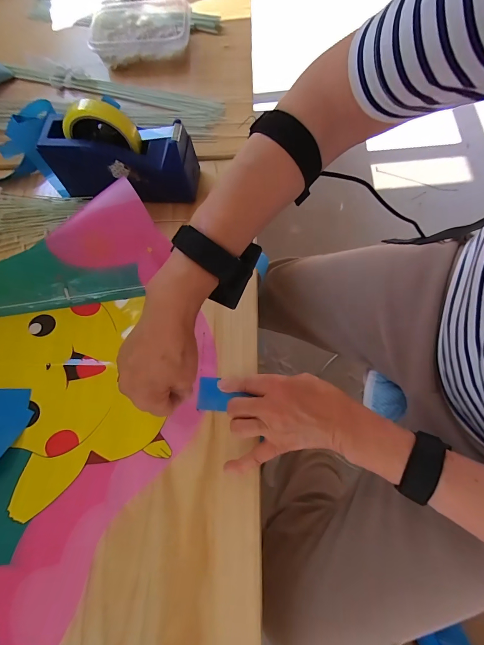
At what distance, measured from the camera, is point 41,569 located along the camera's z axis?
0.336 meters

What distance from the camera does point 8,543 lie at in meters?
0.347

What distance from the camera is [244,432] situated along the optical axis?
32.2 centimetres

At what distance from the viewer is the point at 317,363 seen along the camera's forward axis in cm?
90.3

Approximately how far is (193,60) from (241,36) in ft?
0.395

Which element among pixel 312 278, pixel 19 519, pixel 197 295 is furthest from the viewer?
pixel 312 278

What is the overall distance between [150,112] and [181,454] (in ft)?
1.835

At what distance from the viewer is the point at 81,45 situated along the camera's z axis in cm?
64.0

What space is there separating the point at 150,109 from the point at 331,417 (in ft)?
1.912

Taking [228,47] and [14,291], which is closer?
[14,291]

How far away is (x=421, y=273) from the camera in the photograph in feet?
1.361

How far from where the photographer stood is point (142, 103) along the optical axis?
54.9 centimetres

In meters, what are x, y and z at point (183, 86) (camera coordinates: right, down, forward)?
(-0.105, -0.424, 0.552)

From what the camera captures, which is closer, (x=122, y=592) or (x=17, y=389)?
(x=122, y=592)

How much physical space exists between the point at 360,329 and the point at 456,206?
35.91 inches

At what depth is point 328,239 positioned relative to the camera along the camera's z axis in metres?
1.006

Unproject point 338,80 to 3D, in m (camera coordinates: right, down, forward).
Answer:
(0.069, -0.174, 0.221)

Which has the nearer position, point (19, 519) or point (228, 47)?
point (19, 519)

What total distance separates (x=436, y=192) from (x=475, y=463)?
3.523ft

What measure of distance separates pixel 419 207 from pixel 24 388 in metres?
1.210

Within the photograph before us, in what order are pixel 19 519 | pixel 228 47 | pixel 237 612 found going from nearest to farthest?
pixel 237 612 < pixel 19 519 < pixel 228 47

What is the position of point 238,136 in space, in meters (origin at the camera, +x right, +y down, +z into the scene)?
(-0.006, -0.310, 0.511)

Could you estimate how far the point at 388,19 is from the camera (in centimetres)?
18.3
